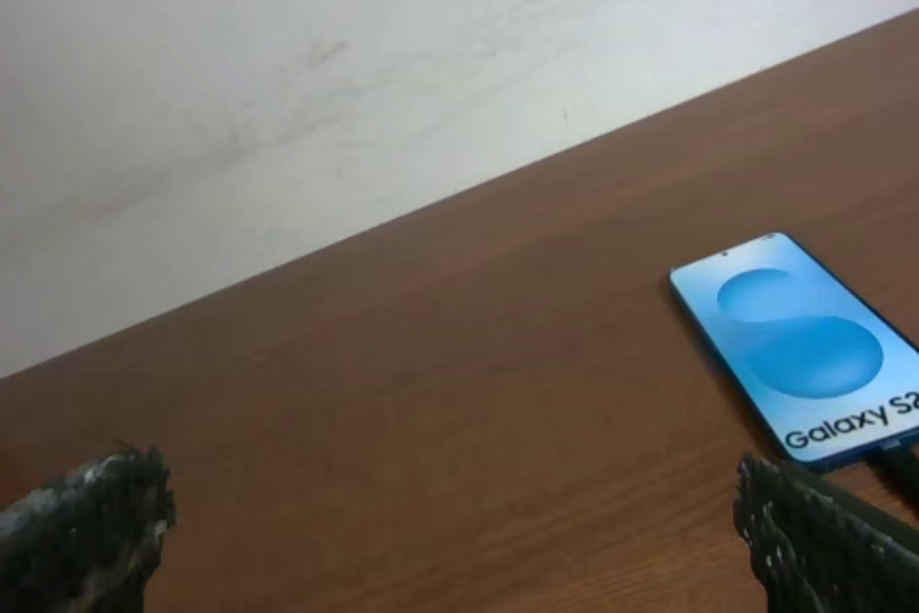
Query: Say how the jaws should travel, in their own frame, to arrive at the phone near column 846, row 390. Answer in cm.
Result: 17 right, 10 down, 15 forward
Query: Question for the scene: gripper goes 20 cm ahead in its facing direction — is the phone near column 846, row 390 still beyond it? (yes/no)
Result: No
